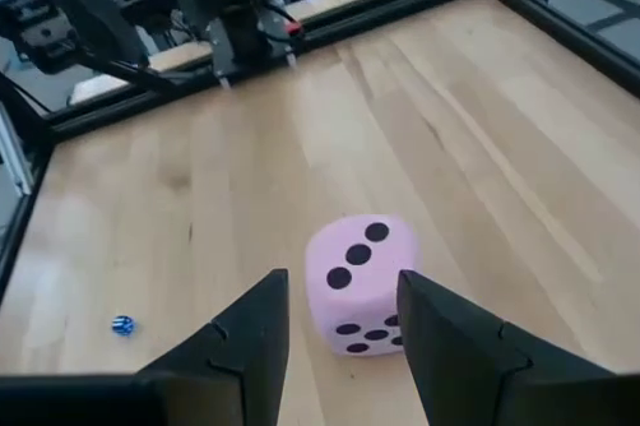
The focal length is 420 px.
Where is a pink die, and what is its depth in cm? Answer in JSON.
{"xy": [363, 283], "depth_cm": 26.9}
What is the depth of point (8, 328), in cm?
43.3
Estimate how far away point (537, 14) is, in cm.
52.4
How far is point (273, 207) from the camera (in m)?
0.445
